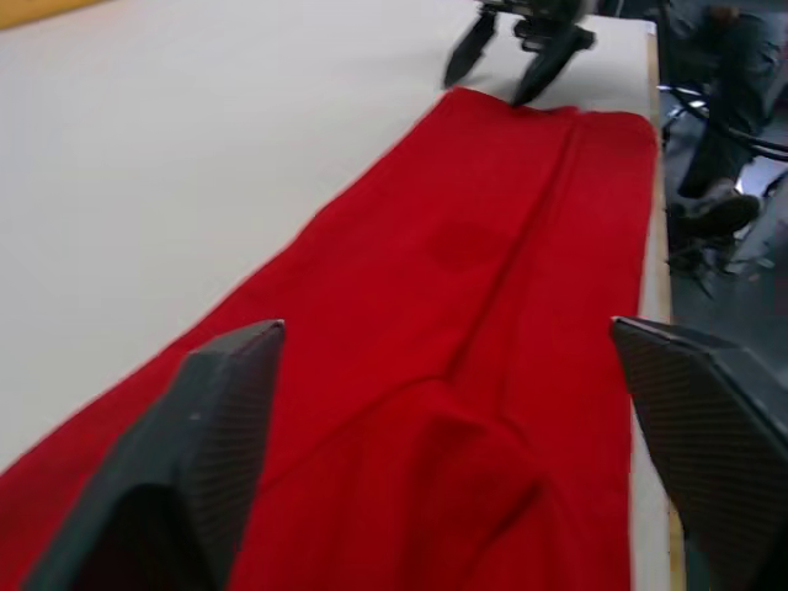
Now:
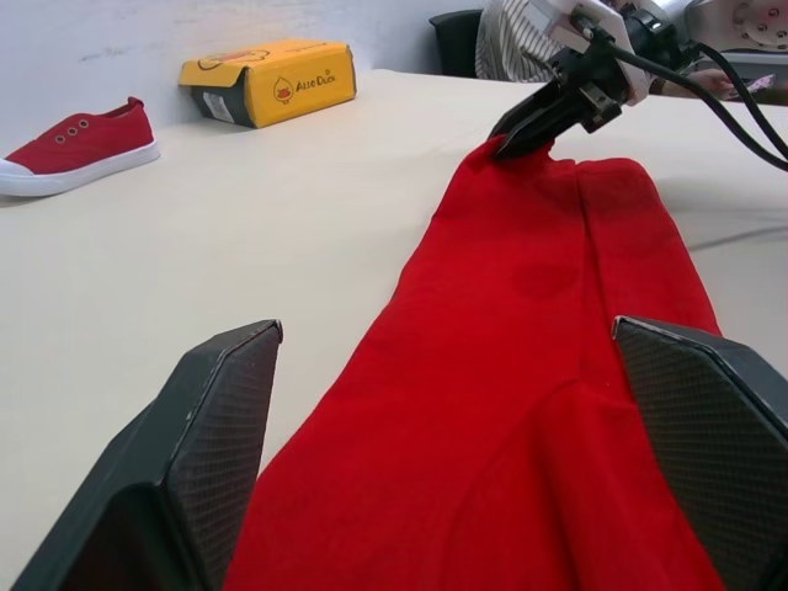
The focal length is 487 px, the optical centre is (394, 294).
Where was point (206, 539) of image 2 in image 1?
on the gripper
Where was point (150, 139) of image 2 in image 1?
out of view
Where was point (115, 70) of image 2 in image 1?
out of view
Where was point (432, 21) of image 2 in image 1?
out of view
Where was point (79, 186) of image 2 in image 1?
out of view
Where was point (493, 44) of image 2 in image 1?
out of view
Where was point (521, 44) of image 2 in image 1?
out of view
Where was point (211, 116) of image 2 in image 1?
out of view
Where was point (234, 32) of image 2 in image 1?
out of view
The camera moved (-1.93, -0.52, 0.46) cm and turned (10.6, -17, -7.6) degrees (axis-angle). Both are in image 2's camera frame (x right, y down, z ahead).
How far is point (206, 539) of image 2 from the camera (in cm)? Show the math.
Same point in image 1: it moves with the camera, so can't triangulate
Depth by eye ~ 6.2 cm
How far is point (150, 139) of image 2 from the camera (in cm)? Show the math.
Same point in image 1: out of view, so can't triangulate
Depth by eye ~ 53.7 cm
